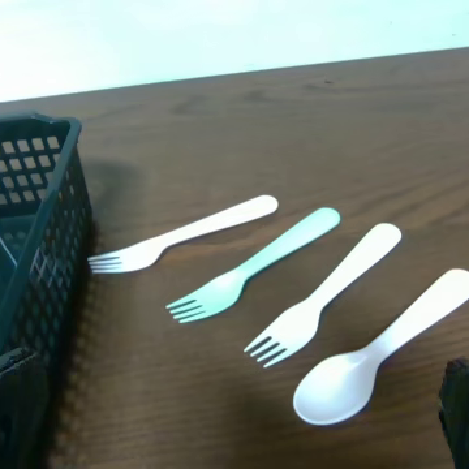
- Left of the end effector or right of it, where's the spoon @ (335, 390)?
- Right
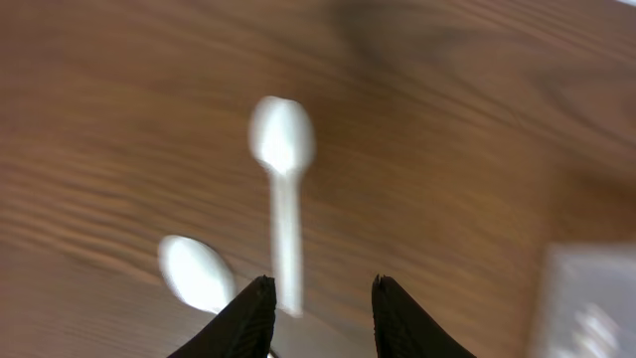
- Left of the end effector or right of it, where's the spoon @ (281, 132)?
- Left
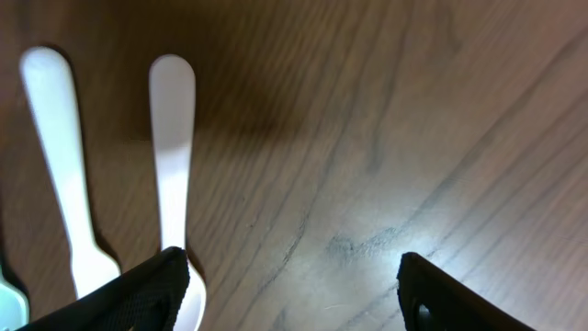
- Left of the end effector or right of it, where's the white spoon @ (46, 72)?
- Left
